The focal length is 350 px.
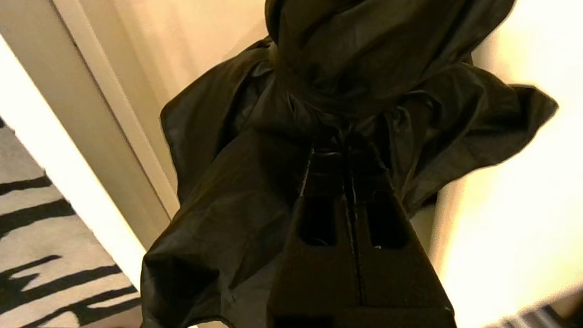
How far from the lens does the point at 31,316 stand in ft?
2.344

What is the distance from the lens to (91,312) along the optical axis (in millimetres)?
711

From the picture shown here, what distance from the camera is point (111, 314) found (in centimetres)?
72.2

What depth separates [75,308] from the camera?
0.700 m

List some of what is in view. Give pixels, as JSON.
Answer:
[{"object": "striped rug", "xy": [11, 231]}]

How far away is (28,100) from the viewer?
8.44 inches
